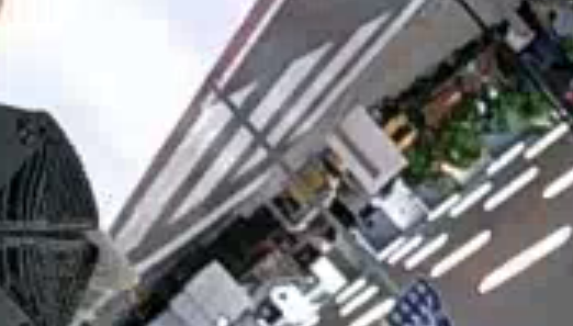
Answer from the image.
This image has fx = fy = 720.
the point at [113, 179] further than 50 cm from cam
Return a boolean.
True
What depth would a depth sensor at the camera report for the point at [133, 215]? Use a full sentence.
The camera sees the point at [133, 215] at a depth of 523 cm.
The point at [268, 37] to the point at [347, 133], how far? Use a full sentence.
distance from the point at [268, 37] to the point at [347, 133] is roughly 411 cm
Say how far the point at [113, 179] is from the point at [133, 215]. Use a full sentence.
The distance from the point at [113, 179] to the point at [133, 215] is 447 cm.
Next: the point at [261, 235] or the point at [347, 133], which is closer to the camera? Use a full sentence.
Depth-wise, of the point at [261, 235] and the point at [347, 133], the nearer is the point at [347, 133].
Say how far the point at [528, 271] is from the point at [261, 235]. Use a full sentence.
In the real scene, the point at [528, 271] and the point at [261, 235] are separated by 443 cm, point to point.
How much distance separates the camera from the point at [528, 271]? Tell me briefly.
The camera depth at the point at [528, 271] is 716 cm.
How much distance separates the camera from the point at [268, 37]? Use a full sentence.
In this image, the depth of the point at [268, 37] is roughly 413 cm.
